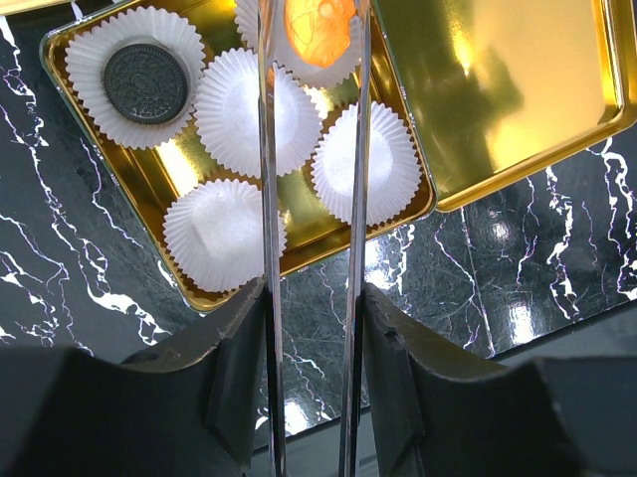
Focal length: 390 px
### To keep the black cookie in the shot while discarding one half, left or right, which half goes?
right

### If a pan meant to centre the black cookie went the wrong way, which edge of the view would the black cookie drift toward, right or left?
left

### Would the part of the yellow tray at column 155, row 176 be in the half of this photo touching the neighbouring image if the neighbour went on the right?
no

